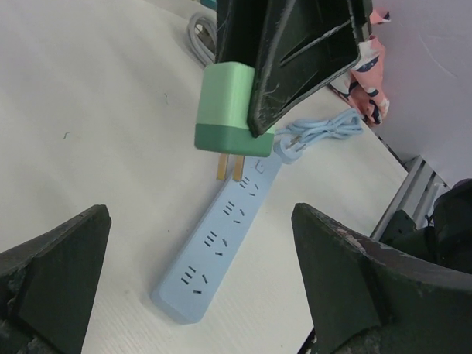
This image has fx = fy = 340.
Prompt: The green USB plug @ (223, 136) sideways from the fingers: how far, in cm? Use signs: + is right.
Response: 1.1

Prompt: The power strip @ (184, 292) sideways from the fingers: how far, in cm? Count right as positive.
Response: -1.5

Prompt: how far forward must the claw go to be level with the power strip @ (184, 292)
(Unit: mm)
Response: 16

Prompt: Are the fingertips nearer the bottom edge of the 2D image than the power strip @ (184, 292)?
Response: no

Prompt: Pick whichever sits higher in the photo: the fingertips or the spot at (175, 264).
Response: the fingertips

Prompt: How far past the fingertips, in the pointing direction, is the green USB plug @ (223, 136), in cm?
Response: 3.6

